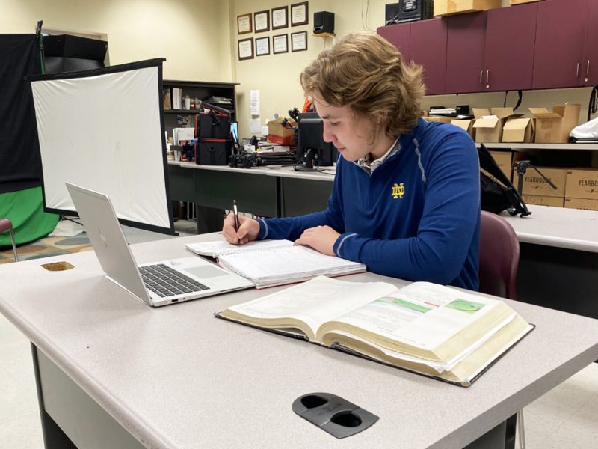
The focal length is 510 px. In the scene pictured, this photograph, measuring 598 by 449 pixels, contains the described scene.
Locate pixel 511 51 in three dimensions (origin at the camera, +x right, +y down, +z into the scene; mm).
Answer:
(1884, -1533, 4433)

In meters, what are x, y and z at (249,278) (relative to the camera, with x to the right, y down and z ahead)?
(-0.11, 0.11, 1.07)

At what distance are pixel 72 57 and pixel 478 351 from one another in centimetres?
563

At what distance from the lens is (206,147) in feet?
13.5

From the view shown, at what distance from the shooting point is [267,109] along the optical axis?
23.7 feet

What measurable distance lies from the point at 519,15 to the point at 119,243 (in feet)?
14.7

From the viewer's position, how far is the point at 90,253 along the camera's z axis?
1.37 metres

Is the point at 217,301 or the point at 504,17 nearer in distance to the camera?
the point at 217,301

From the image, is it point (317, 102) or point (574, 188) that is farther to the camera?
point (574, 188)

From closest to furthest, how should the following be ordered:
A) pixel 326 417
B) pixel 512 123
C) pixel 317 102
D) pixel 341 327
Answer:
pixel 326 417, pixel 341 327, pixel 317 102, pixel 512 123

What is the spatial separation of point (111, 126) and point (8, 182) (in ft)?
11.0

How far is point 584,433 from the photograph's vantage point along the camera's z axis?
1712 mm

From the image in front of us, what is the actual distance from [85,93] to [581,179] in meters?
3.66

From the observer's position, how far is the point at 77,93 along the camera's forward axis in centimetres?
181

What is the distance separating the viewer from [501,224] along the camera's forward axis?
1.36 meters

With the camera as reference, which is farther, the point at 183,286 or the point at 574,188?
the point at 574,188

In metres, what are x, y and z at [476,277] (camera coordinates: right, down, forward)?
(0.44, 0.13, 1.23)

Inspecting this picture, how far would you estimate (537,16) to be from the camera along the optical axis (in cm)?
422

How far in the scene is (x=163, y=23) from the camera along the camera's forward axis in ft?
23.2

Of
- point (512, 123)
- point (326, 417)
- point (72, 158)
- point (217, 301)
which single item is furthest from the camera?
point (512, 123)

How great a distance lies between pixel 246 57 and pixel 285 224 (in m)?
6.49

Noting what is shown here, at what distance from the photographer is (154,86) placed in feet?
4.80

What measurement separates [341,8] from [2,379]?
5.43m
